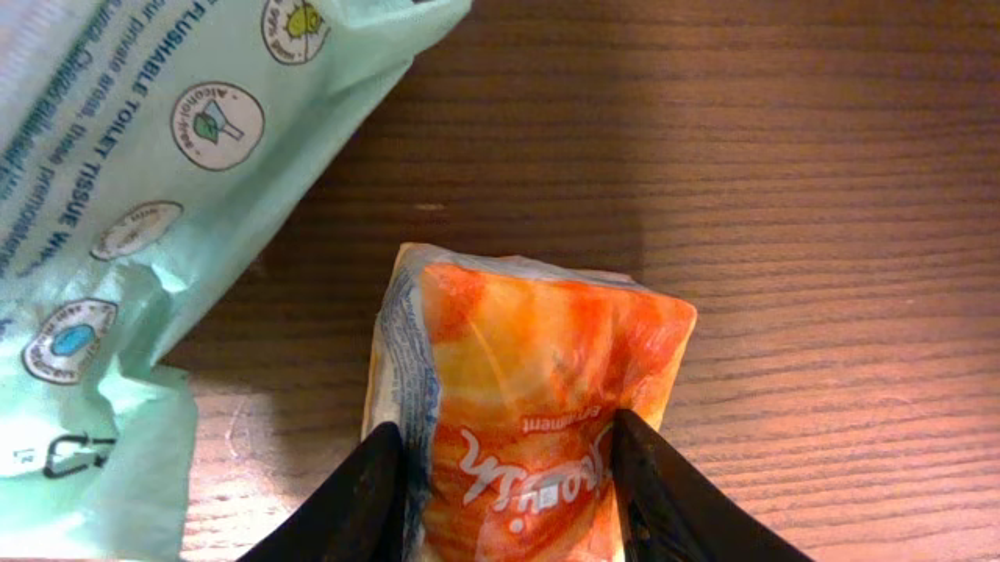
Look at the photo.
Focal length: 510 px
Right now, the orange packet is 3.0 cm from the gripper tips.
